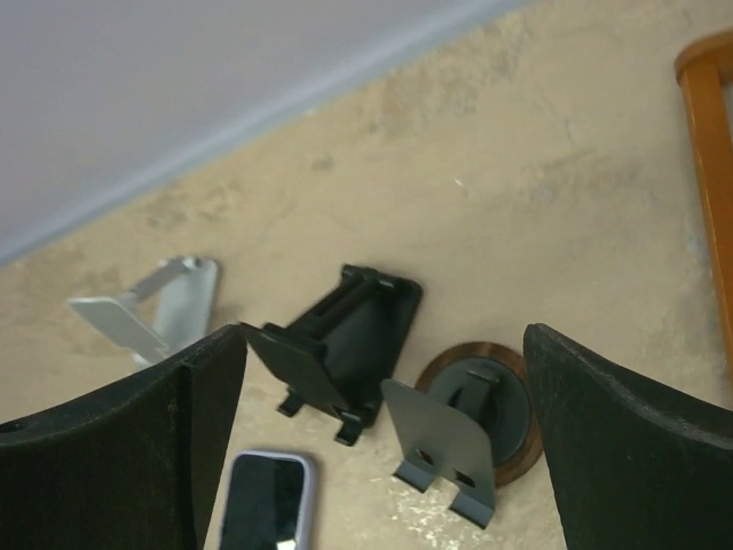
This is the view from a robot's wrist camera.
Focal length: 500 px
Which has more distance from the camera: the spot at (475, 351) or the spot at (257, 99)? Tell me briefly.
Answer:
The spot at (257, 99), I'd say.
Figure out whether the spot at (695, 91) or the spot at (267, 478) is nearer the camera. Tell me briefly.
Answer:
The spot at (695, 91), I think.
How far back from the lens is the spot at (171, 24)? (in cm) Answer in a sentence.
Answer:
The camera is 43.1 cm from the spot at (171, 24).
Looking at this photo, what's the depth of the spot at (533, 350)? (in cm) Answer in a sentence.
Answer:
I'd estimate 13.8 cm.
